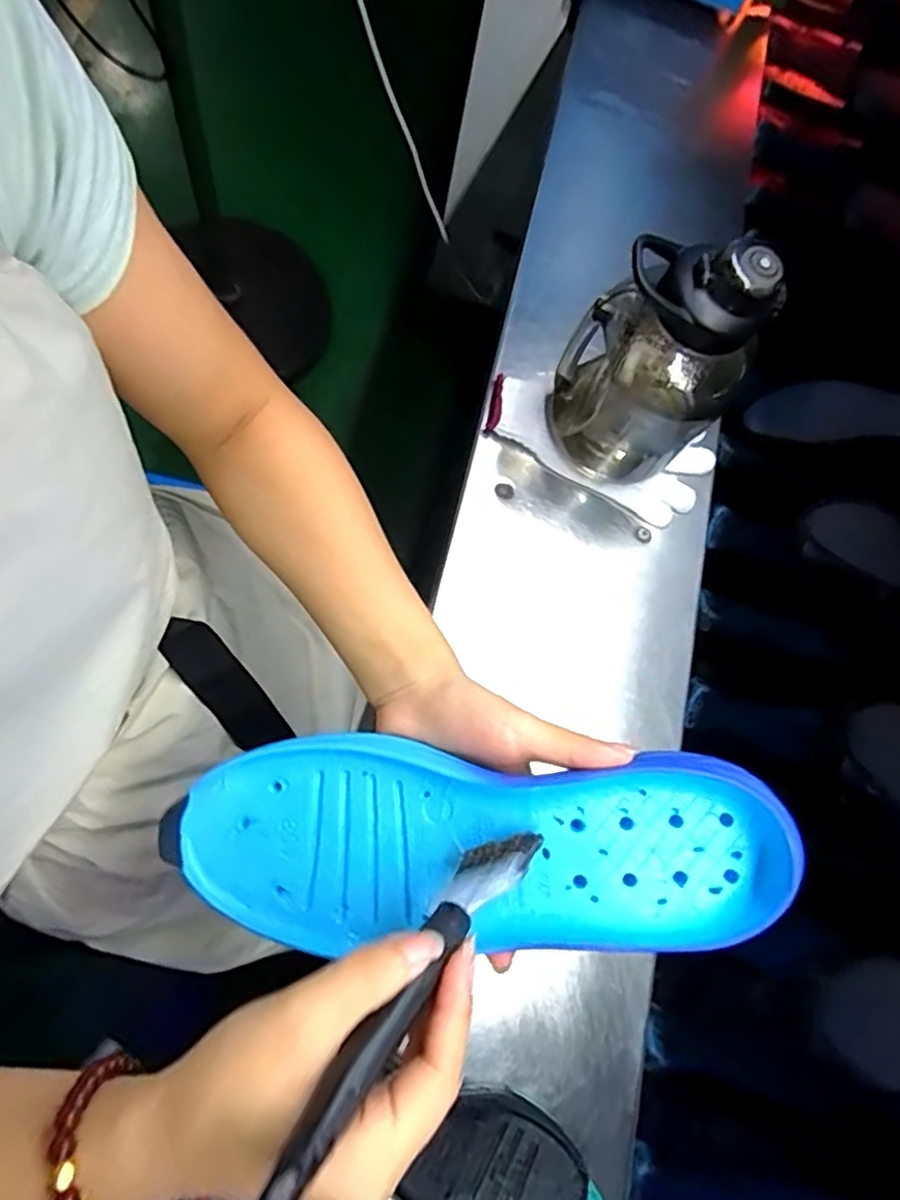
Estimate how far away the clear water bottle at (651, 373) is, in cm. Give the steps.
Endpoints: (747, 236), (605, 481)
Actual size ≈ 22.9 cm
Size in the image = sqrt((747 - 605)^2 + (481 - 236)^2) = 283 px
Focal length ≈ 660 px
Distance = focal length * actual size / size in the image = 660 * 22.9 / 283 = 53.4 cm
